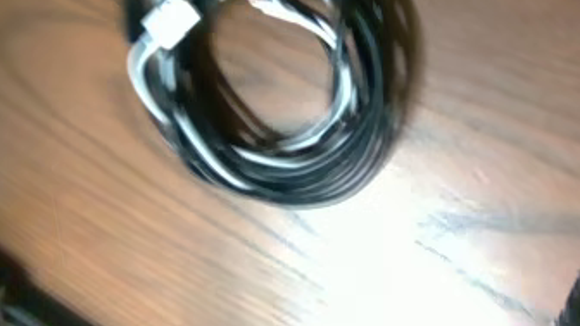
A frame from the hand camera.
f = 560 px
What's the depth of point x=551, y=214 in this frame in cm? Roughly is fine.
24 centimetres
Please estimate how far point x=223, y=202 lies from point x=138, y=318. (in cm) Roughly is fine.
11 centimetres
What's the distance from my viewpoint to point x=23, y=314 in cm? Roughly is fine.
38 centimetres
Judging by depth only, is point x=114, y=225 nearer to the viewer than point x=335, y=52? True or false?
False
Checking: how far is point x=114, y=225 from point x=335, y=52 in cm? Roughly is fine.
18 centimetres
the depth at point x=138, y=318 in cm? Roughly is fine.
36 centimetres
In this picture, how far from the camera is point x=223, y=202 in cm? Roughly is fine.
31 centimetres
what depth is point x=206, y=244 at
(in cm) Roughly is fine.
32 centimetres
